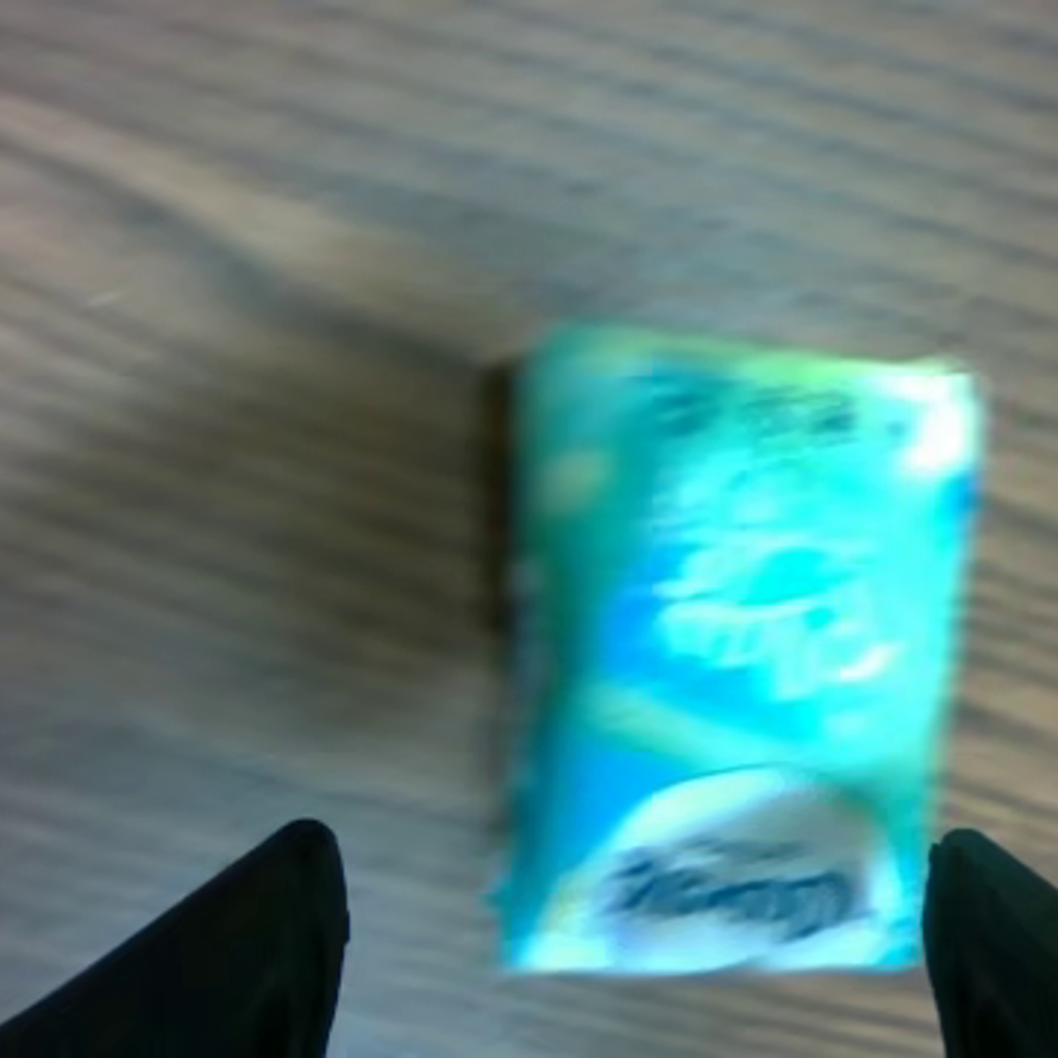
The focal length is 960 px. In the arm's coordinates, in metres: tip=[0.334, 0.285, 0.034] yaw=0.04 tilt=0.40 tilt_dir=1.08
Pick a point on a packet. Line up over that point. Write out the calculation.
Packet: pixel (747, 474)
Where the gripper would land: (626, 840)
Error right in the image ≈ 0.013 m
Error up in the image ≈ 0.040 m
Image right, in the arm's axes = (cos(yaw), sin(yaw)) = (cos(0.04), sin(0.04)) = (0.999, 0.040)
Image up, in the arm's axes = (-sin(yaw), cos(yaw)) = (-0.040, 0.999)
Move = error right × image right + error up × image up = 0.013 × (0.999, 0.040) + 0.040 × (-0.040, 0.999) = (0.011, 0.040) m
Target = tip + move = (0.334, 0.285) + (0.011, 0.040) = (0.345, 0.325) m
Distance to move = √(0.011² + 0.040²) = 0.041 m
Lined up before moving (within 0.02 m)? 0.041 ≥ 0.02, so no
